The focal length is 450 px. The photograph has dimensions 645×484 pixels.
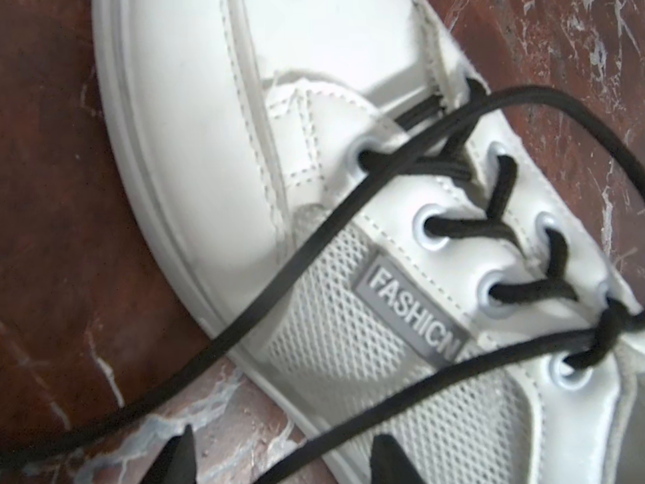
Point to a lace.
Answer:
(337, 433)

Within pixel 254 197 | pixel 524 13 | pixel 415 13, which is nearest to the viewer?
pixel 254 197

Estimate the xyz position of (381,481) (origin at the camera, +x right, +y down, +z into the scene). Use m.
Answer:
(0.010, 0.040, 0.086)

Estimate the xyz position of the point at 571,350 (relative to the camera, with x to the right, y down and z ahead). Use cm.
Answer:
(5.1, 2.0, 10.0)

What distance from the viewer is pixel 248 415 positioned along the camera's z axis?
0.13m

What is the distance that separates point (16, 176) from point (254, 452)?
0.308 ft

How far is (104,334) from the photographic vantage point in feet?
0.36

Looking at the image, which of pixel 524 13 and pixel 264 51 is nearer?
pixel 264 51

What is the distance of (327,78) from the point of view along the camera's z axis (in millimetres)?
92

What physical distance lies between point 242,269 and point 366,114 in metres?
0.04

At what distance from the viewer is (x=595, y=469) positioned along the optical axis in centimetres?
10.4

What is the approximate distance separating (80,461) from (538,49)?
26.6 centimetres

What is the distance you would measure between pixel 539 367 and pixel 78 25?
13.1cm

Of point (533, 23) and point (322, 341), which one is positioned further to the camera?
point (533, 23)

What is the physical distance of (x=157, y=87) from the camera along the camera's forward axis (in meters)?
0.09

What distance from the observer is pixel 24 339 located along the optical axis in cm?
9.8

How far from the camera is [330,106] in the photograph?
0.296 feet

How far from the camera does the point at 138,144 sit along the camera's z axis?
9.1 centimetres
